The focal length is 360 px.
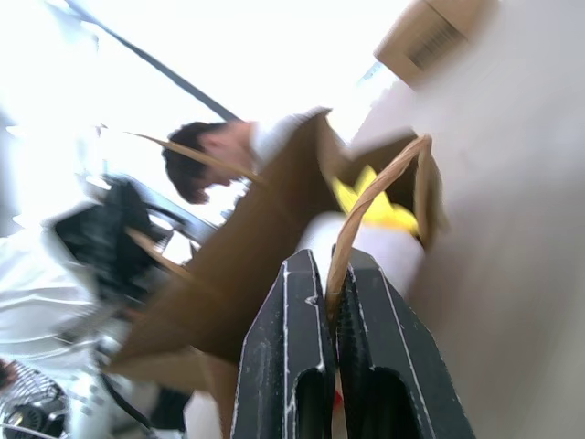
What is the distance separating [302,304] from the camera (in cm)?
6.7

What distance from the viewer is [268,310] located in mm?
69

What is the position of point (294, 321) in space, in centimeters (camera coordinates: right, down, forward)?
(0.1, 1.8, 6.3)

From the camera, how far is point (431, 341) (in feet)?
0.21

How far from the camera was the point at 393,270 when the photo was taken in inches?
6.99

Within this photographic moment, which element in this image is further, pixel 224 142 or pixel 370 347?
pixel 224 142

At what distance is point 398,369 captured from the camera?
57mm

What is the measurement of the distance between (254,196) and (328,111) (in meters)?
0.07

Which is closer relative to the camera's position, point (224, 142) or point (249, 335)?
point (249, 335)

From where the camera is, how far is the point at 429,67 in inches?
18.37

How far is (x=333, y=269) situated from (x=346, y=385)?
0.88 inches

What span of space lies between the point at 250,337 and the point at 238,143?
886 millimetres

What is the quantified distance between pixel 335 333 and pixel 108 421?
0.33 m

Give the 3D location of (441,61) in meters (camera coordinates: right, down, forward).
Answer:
(0.193, -0.195, 0.445)

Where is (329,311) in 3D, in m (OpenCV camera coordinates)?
(0.009, 0.019, 0.073)

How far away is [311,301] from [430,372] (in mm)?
23

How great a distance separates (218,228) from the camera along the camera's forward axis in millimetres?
221

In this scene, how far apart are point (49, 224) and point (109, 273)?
0.171ft

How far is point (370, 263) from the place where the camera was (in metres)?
0.08

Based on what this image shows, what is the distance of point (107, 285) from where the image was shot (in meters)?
0.23

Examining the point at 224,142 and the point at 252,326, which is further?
the point at 224,142
